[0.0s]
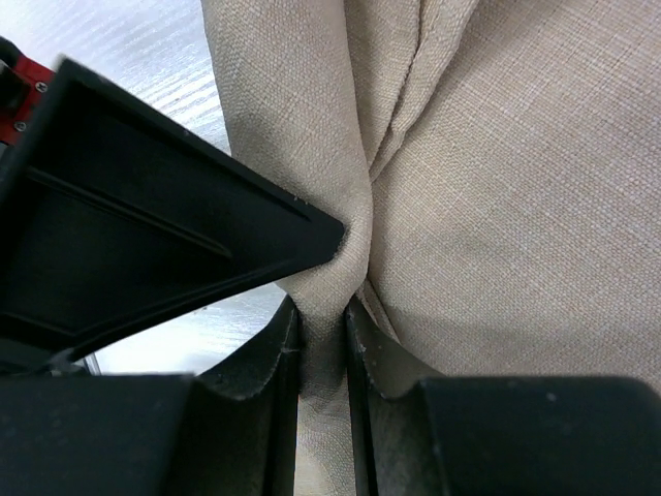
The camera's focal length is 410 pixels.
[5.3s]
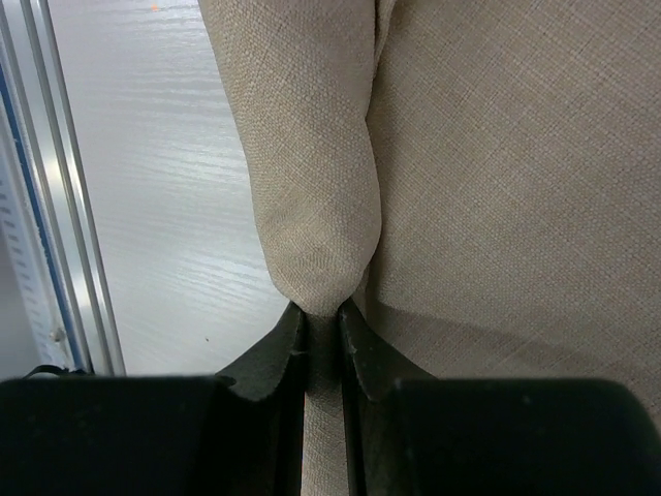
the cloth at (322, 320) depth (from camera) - 13.1 cm
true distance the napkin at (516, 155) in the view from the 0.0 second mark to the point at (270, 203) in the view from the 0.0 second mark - 6.9 cm
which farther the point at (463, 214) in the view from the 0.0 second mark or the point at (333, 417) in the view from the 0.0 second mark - the point at (333, 417) in the view from the 0.0 second mark
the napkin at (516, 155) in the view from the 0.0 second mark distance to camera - 11.0 cm
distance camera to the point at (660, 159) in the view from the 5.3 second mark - 9.3 cm
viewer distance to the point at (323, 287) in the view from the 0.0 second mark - 13.1 cm
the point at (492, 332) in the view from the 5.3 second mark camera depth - 12.8 cm
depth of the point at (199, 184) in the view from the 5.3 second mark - 18.2 cm
